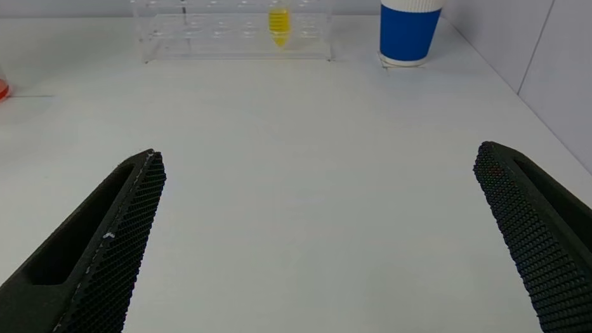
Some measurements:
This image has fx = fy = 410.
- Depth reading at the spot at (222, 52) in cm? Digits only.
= 52.6
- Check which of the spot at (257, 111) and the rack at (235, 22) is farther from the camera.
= rack at (235, 22)
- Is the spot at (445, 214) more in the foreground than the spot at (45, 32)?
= Yes.
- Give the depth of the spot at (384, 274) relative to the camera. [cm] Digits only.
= 26.1
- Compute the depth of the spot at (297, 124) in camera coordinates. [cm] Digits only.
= 40.1
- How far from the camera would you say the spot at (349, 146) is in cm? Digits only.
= 37.3
